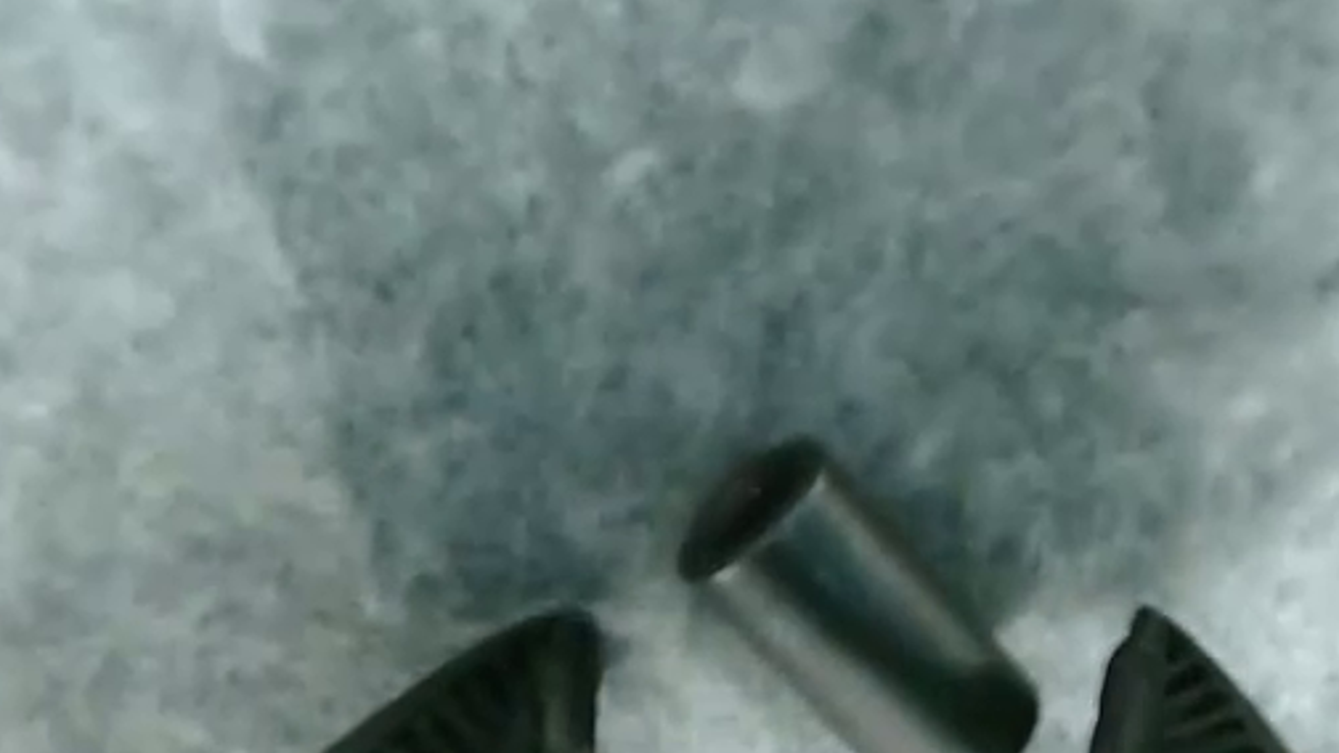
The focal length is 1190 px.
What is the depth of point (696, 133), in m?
0.11
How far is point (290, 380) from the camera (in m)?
0.11
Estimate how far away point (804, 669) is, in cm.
11.2
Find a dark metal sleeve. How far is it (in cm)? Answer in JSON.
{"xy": [860, 661], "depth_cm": 11.0}
